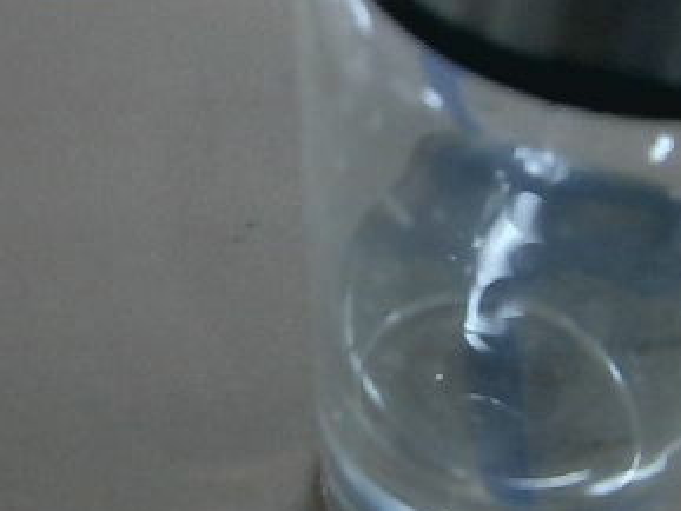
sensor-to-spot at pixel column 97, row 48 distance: 27.6 centimeters
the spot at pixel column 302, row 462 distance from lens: 22.4 centimeters
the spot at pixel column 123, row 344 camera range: 23.5 centimeters
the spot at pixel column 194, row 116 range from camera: 26.5 centimeters
